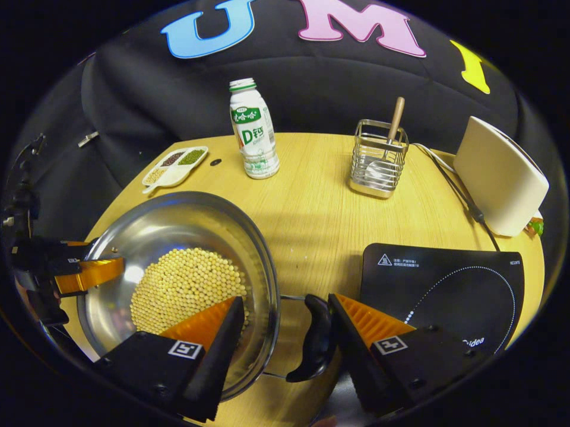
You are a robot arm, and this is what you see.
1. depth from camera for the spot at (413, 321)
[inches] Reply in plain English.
The depth of the spot at (413, 321) is 4.2 inches.
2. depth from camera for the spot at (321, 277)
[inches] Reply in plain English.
The depth of the spot at (321, 277) is 7.9 inches.
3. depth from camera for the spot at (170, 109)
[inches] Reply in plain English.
The depth of the spot at (170, 109) is 19.0 inches.
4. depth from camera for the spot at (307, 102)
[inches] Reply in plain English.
The depth of the spot at (307, 102) is 18.9 inches.
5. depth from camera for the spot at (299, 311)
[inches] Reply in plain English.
The depth of the spot at (299, 311) is 6.9 inches.
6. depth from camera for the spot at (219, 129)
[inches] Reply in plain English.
The depth of the spot at (219, 129) is 23.9 inches.
